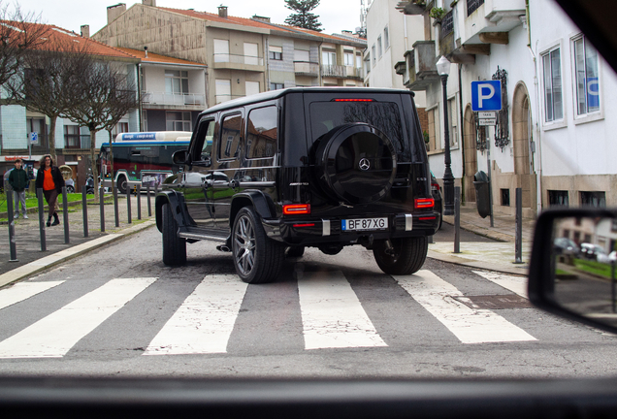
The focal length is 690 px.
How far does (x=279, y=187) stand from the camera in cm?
714

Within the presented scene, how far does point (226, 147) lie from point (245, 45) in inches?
2286

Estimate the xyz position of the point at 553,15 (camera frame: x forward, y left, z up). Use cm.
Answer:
(1405, -496, 394)

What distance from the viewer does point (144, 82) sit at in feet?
198

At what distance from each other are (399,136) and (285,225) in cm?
168

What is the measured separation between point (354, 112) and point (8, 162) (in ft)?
159

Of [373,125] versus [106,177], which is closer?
[373,125]

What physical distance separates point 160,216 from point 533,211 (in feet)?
31.2

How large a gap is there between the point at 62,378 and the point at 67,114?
135 feet

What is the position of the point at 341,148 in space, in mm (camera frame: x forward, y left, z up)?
(6973, -337, 610)

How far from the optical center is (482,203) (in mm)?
14359

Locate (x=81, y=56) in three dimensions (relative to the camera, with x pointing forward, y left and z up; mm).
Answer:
(36750, 12008, 8100)

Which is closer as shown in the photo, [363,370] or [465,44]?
[363,370]

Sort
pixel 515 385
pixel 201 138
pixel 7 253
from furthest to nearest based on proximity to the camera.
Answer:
pixel 7 253
pixel 201 138
pixel 515 385

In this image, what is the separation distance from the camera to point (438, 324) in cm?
554

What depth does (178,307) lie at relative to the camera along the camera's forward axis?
6.39 meters

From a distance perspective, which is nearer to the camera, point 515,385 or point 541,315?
point 515,385

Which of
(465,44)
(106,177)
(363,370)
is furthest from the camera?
(106,177)

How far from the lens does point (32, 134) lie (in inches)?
1467

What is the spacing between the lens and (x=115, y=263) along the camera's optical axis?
10180 millimetres

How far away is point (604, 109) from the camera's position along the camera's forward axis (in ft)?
40.2

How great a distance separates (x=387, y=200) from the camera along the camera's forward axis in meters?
7.42

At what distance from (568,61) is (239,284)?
29.3 ft
